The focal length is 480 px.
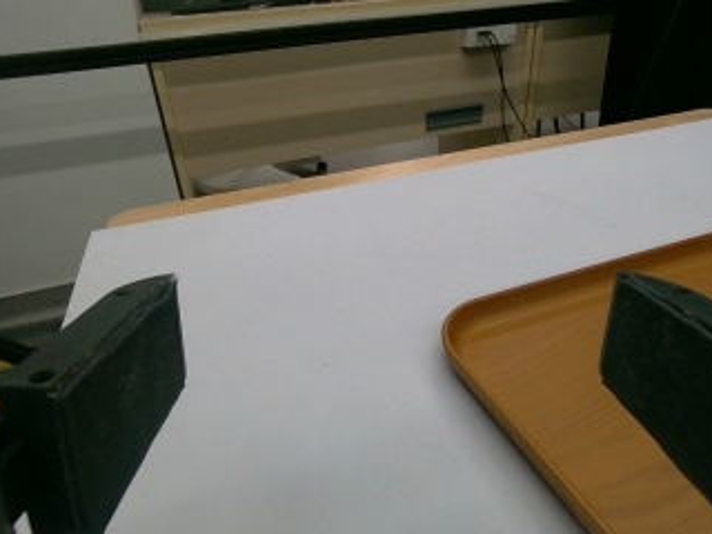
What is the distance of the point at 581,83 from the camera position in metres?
1.62

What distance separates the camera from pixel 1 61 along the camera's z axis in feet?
2.76

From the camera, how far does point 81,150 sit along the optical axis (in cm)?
121.7

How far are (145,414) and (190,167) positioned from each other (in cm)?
139.5

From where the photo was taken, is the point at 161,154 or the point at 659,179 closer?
the point at 659,179

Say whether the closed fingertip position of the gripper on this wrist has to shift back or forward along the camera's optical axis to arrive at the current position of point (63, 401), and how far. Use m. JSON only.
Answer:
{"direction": "back", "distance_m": 0.056}

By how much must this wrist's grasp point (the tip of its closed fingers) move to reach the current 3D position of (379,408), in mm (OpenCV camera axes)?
(4, 53, 93)

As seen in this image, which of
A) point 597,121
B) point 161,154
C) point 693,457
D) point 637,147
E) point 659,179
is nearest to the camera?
point 693,457

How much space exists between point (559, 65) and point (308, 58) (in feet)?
2.71

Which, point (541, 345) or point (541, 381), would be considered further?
point (541, 345)

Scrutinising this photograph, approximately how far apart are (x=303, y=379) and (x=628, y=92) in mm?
1480

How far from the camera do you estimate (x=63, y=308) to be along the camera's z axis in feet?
4.56

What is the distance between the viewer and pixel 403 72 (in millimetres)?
1418

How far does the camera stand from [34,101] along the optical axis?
1.14m

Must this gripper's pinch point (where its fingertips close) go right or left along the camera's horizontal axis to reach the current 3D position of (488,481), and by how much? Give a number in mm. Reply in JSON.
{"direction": "right", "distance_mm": 41}

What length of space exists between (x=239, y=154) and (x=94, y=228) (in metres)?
0.45

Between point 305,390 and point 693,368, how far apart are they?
16.5cm

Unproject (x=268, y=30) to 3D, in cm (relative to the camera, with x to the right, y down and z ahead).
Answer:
(-18.0, -48.4, 97.7)

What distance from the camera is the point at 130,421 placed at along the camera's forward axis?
0.07 meters

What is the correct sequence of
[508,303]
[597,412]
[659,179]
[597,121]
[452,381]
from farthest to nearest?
[597,121], [659,179], [508,303], [452,381], [597,412]

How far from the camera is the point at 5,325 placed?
1356mm

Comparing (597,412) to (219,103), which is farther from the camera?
(219,103)

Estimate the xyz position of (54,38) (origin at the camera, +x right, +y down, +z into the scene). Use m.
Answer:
(-0.724, -0.547, 1.128)

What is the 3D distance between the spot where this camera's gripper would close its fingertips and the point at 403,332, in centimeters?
14.2

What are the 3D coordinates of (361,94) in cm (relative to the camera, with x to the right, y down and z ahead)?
(1.5, -50.4, 141.2)

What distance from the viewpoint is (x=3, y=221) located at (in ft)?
4.05

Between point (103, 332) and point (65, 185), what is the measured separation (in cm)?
139.7
